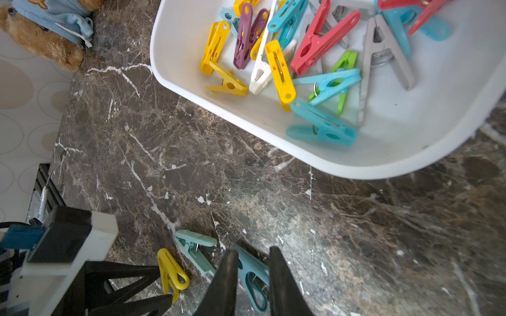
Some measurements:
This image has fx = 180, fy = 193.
I'm trying to aim at the yellow clothespin located at (220, 30) — tell me the sideways and up/down shift. I need it in centimeters.

The move is 3.7 cm to the left and 11.7 cm up.

What depth does the camera see the yellow clothespin located at (220, 30) at in centimeters?

19.5 cm.

Lateral offset direction of the teal clothespin located at (188, 239) relative to the TCP: left or right?

The teal clothespin located at (188, 239)? left.

